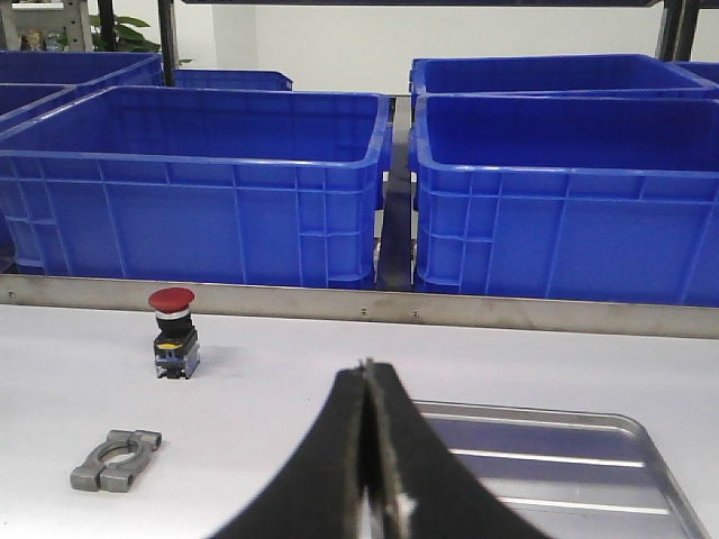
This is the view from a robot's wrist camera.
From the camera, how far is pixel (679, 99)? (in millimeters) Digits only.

757

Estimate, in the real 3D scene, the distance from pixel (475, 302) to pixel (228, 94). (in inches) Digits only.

19

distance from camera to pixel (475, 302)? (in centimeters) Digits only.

59

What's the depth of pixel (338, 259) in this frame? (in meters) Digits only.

0.59

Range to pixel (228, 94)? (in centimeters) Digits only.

82

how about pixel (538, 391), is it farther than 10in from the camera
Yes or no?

Yes

